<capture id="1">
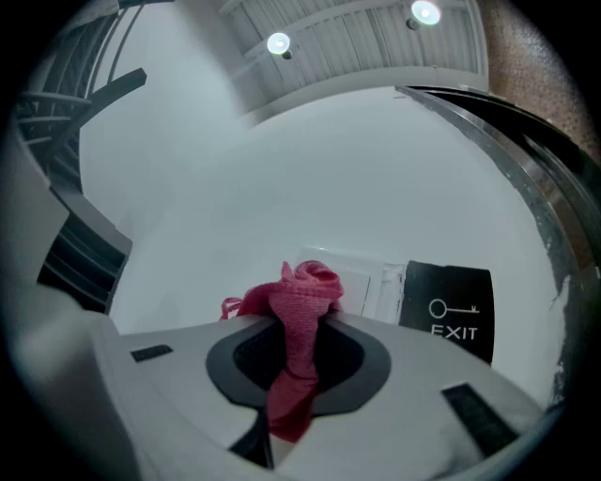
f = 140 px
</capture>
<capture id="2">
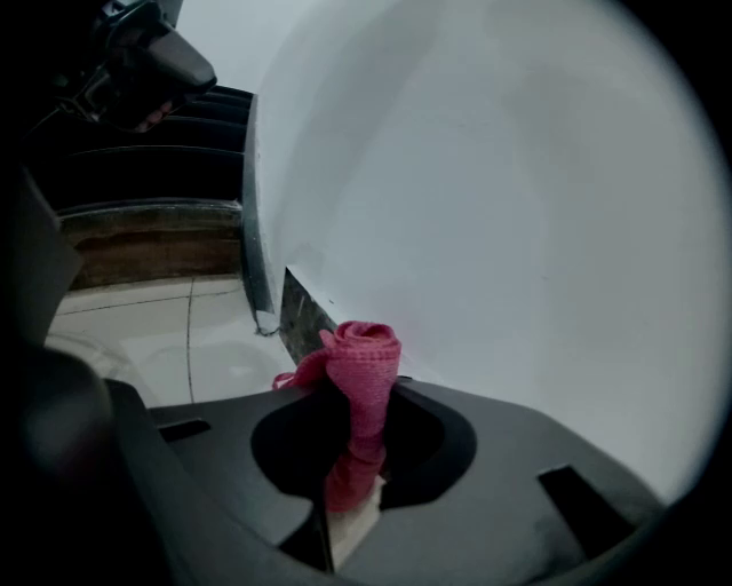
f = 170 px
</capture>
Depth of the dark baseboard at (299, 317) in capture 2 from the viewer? About 206 mm from the camera.
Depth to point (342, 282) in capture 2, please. Roughly 168 mm from the viewpoint.
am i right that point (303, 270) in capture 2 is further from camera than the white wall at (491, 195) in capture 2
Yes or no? yes
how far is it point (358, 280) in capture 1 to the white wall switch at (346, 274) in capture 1 About 11 mm.
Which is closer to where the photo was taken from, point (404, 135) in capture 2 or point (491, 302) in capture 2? The nearer one is point (491, 302) in capture 2.
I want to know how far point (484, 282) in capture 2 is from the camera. Maybe 89 mm.
